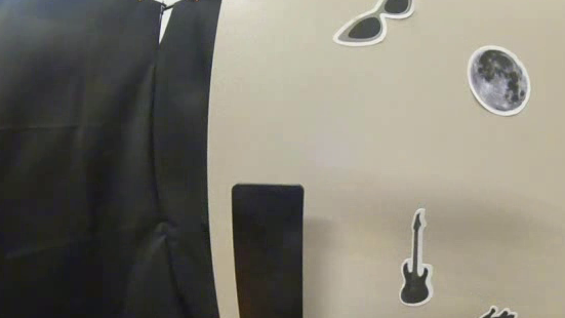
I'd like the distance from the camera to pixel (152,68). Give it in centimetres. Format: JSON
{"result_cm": 116.8}
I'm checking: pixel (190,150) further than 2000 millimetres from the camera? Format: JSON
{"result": false}
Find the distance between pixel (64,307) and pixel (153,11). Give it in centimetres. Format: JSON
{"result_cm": 124.6}
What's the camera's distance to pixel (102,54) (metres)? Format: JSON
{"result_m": 1.002}
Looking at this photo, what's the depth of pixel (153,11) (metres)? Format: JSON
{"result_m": 1.182}
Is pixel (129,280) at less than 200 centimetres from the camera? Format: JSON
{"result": true}
